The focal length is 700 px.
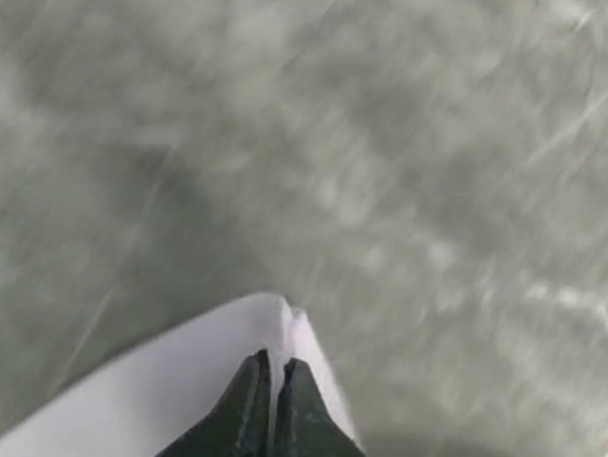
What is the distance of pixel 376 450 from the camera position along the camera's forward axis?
186 mm

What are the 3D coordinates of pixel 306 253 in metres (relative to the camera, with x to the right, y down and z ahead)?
(0.001, 0.006, 0.163)

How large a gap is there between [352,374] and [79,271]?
73 mm

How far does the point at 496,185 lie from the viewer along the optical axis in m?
0.18

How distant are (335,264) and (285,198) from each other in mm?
21

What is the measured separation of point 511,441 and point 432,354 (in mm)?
46

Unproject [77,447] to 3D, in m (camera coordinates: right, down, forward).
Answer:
(-0.052, 0.050, 0.155)

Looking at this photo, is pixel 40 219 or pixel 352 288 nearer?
pixel 40 219

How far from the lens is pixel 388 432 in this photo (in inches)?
7.31

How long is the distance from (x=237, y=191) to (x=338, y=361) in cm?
5.2

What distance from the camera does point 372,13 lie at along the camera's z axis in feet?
0.51

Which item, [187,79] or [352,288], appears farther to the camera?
[352,288]

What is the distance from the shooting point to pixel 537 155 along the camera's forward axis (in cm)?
18.1

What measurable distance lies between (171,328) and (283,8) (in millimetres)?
73

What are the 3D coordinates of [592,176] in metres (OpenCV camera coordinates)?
(0.078, -0.014, 0.189)

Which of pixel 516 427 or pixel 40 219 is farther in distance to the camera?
pixel 516 427

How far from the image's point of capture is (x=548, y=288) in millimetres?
194

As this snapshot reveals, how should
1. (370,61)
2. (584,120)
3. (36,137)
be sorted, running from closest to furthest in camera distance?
(36,137)
(370,61)
(584,120)

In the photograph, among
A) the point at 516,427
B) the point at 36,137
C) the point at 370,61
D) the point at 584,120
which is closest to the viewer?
the point at 36,137

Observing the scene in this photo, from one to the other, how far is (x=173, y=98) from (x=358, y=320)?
0.07m

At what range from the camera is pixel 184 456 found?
89mm

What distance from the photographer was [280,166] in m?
0.16

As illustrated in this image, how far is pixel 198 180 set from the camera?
150 millimetres
